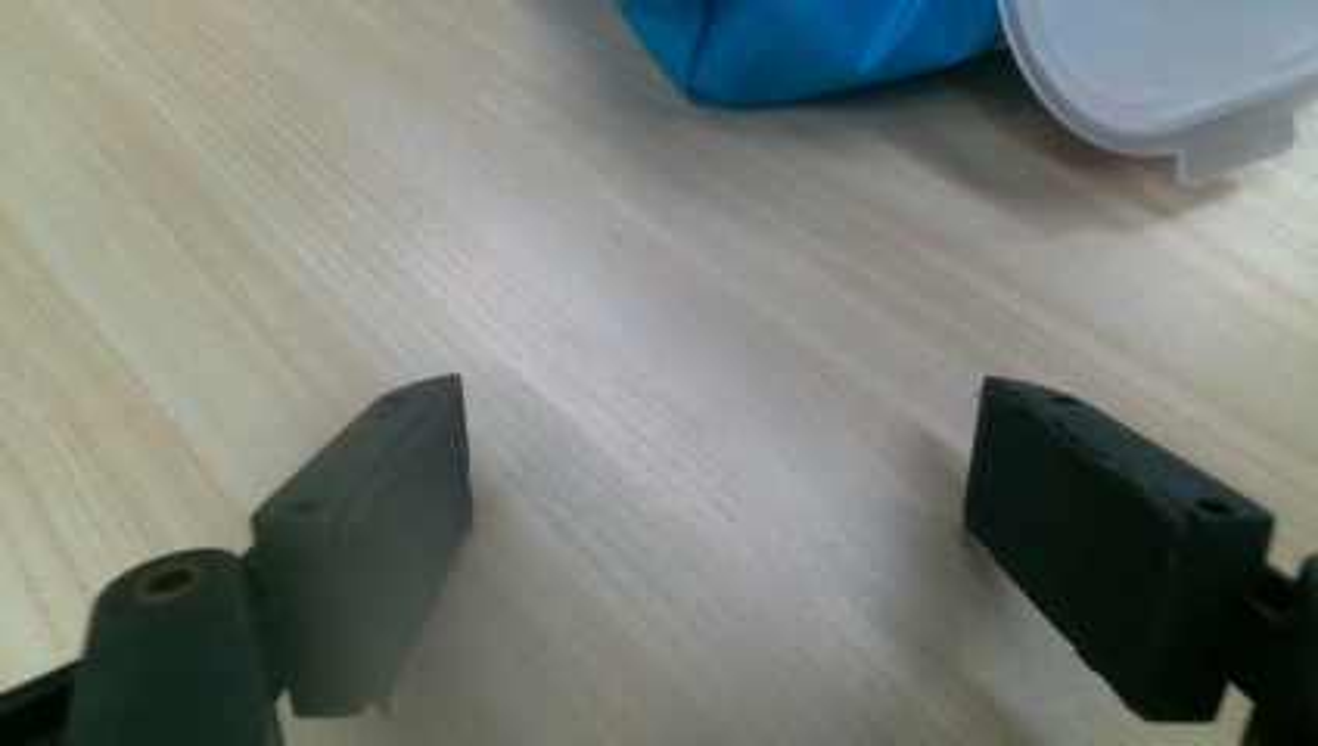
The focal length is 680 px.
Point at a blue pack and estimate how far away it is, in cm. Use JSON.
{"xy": [747, 54], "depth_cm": 12.3}
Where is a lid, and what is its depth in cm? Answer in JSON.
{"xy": [1170, 76], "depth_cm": 11.7}
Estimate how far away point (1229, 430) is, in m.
0.112
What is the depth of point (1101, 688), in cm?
9.5
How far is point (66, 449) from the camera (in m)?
0.108
